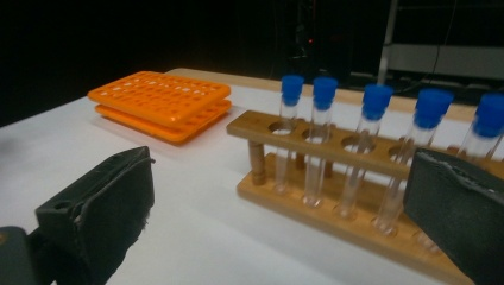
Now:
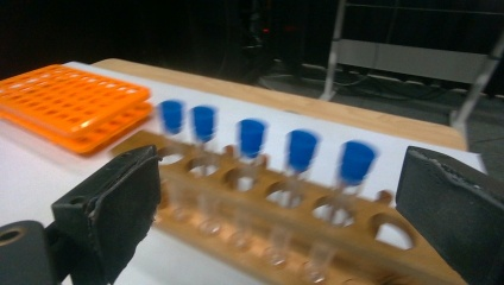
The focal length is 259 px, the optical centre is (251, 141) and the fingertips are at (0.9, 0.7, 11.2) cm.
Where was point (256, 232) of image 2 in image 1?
[359, 206]
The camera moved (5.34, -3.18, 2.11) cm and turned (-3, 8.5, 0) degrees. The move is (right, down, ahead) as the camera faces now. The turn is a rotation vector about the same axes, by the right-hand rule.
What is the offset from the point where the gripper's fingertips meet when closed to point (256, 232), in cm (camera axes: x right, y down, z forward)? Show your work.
Match in image 1: (359, 206)
Lens distortion: small
With the camera's turn undone = (359, 206) rotated by (3, -8.5, 0) degrees = (315, 189)
Shift in x = 315 - 256 = 59 px
Pixels from centre = 315 - 251 = 64 px
Depth = (focal length * move right - pixels from centre * move ahead) / shift = (259 * 5.34 - 64 * 2.11) / 59 = (1383.06 - 135.04) / 59 = 1248.02 / 59 = 21.2 cm
Right of the camera = (x - centre x) * depth / focal length = (256 - 251) * 21.2 / 259 = 0.4 cm
Down from the camera = (y - centre y) * depth / focal length = (232 - 141) * 21.2 / 259 = 7.4 cm
Offset = (right, down, depth) - fingertips = (0.4, 7.4, 21.2) - (0.9, 0.7, 11.2) = (-0.5, 6.7, 10.0) cm
Is that point where the fingertips would close? no
